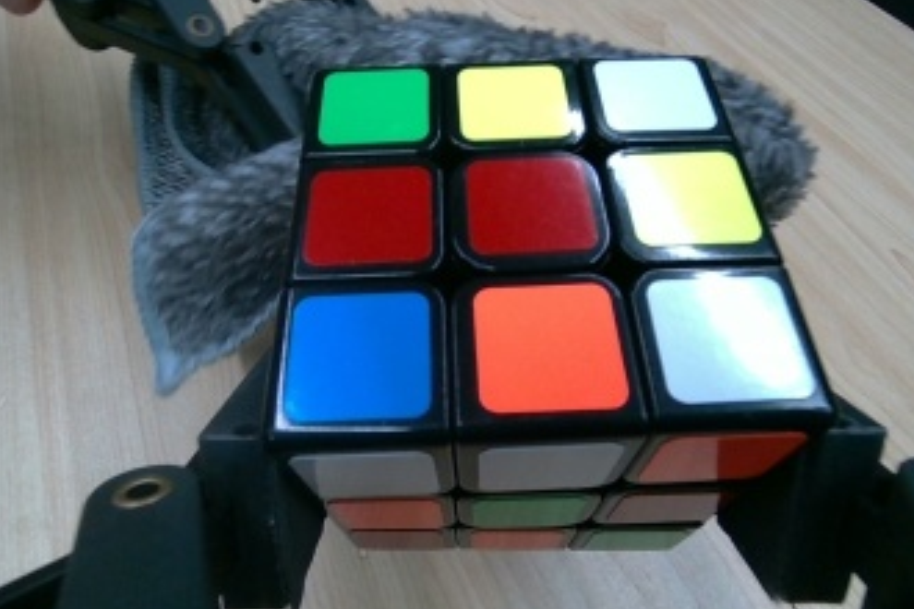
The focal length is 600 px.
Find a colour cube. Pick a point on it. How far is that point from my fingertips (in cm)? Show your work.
Where the fingertips would meet: pixel (508, 367), depth ≈ 11.2 cm
Colour cube: pixel (547, 372), depth ≈ 6.5 cm
Ahead = object depth - fingertip depth = 6.5 - 11.2 = -4.7 cm
Right of the fingertips ≈ 0.0 cm
Down from the fingertips ≈ -0.3 cm
Straight-line distance = sqrt(ahead^2 + right^2 + down^2) = sqrt((-4.7)^2 + 0.0^2 + (-0.3)^2) = 4.7 cm
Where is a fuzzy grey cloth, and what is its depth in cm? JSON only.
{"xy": [214, 189], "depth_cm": 13.3}
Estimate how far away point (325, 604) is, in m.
0.161
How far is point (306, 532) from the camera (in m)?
0.076
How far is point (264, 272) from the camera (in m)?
0.137
